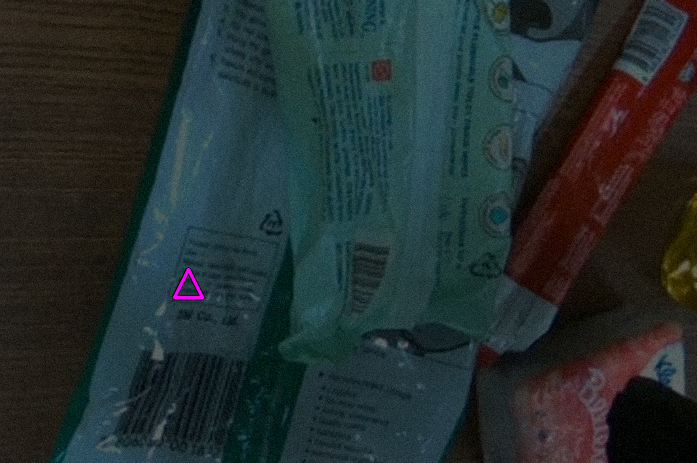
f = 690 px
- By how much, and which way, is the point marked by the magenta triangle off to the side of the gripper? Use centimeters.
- 1.8 cm to the left
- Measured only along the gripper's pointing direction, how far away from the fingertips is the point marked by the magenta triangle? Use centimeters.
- 9.5 cm
